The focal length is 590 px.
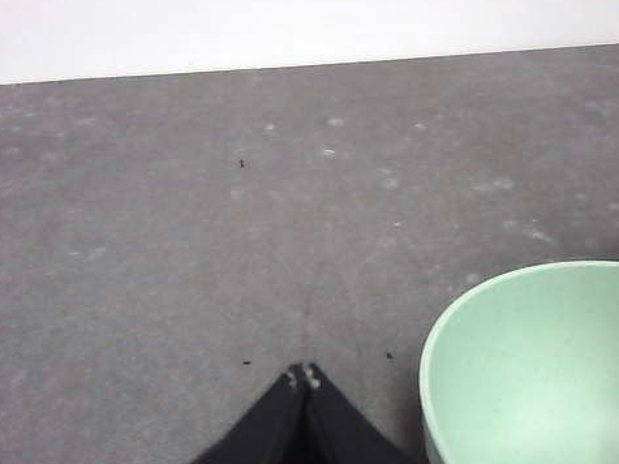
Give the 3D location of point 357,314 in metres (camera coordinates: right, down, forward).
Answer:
(0.028, 0.048, 0.342)

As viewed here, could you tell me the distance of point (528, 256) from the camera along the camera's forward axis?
389mm

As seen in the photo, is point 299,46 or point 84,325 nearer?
point 84,325

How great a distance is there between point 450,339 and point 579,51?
0.707 m

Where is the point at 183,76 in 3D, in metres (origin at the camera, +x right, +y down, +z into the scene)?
(-0.162, -0.200, 0.772)

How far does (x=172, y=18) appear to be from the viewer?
749 millimetres

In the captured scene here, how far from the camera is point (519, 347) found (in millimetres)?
246

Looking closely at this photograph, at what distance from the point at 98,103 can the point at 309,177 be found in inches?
12.76

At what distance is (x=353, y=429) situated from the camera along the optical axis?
0.097 meters

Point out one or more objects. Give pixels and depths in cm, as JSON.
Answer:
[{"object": "green bowl", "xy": [574, 395], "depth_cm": 25.2}]

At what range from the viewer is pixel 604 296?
245 millimetres

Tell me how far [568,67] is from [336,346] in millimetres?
579

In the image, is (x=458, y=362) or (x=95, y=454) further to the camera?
(x=95, y=454)

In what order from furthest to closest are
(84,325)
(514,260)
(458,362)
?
(514,260), (84,325), (458,362)

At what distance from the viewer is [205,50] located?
0.773m

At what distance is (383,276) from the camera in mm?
374

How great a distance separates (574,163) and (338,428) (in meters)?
0.471

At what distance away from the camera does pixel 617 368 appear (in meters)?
0.250
